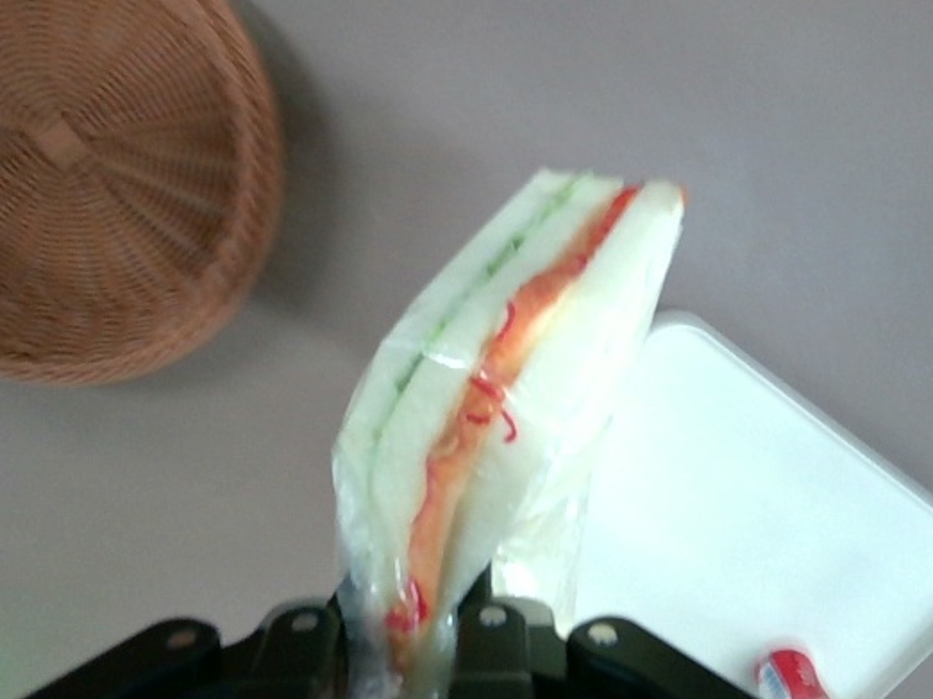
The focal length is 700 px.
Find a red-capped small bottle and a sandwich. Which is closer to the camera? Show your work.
Red-capped small bottle: at (799, 685), depth ≈ 54.4 cm
Sandwich: at (506, 392), depth ≈ 14.2 cm
Comparison: 14.2 < 54.4
Closer: sandwich
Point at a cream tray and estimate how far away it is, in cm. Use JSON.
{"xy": [783, 517], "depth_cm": 54.4}
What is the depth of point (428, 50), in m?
0.45
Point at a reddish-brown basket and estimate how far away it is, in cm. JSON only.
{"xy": [68, 142], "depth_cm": 43.9}
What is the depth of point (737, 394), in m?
0.52
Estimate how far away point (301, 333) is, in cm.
49.0
